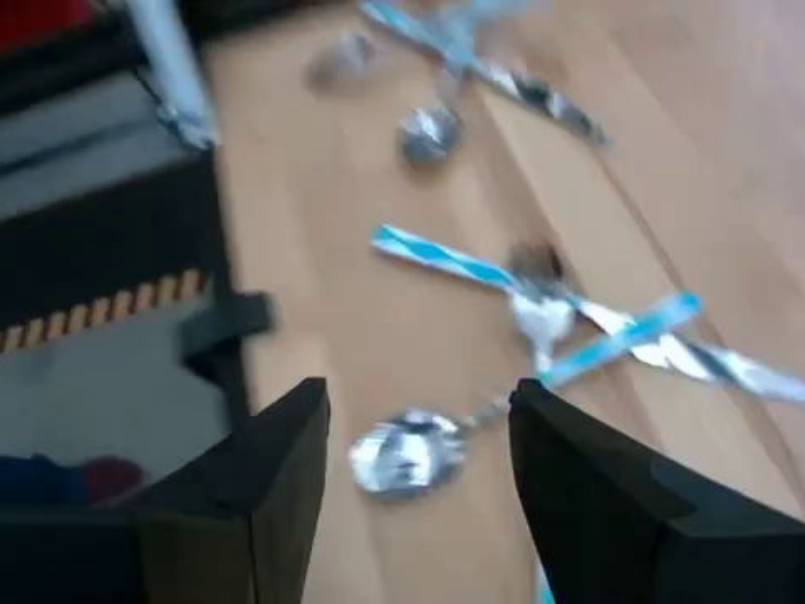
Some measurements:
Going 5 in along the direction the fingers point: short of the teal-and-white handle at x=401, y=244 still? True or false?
true
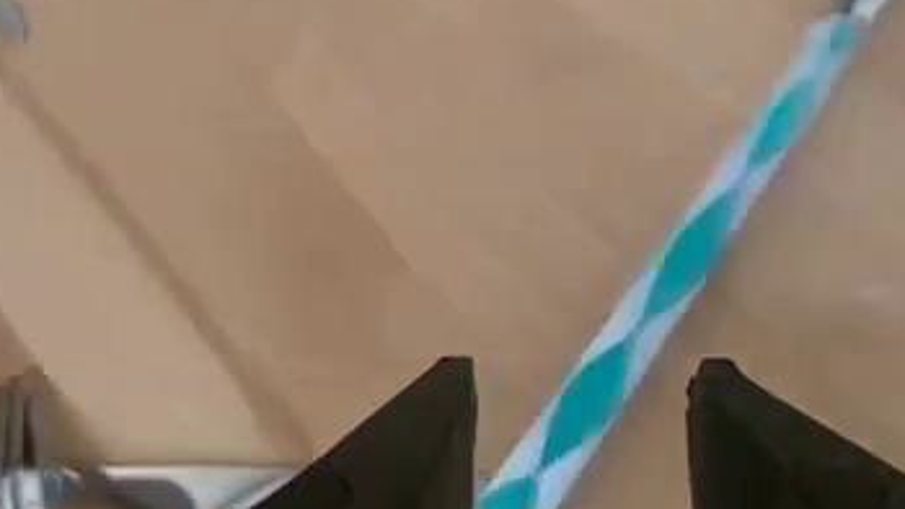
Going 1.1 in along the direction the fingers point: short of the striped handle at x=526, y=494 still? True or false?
true
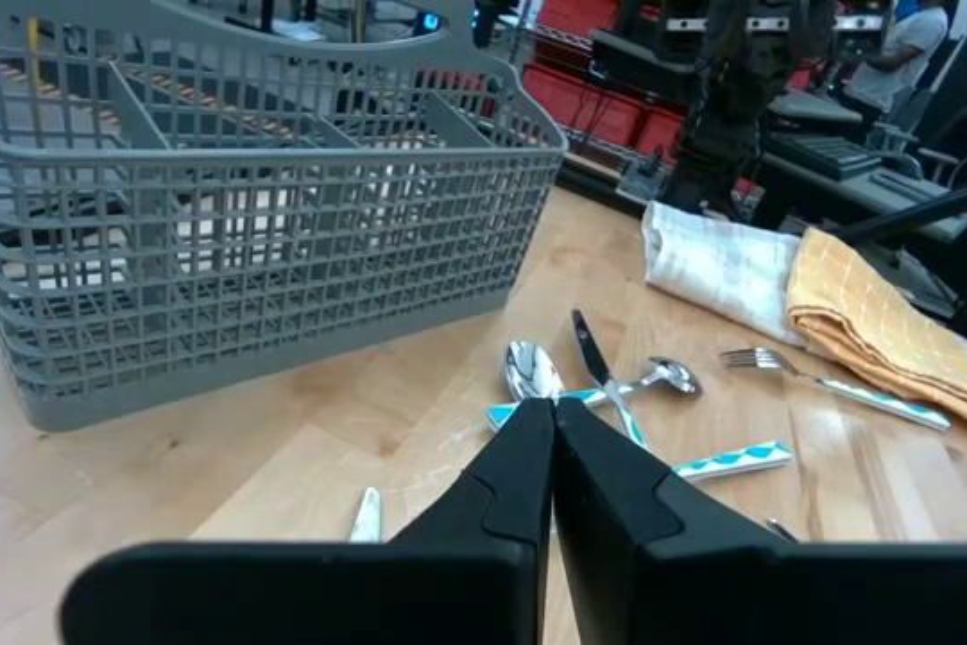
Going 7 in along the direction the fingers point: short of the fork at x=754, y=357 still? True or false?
true
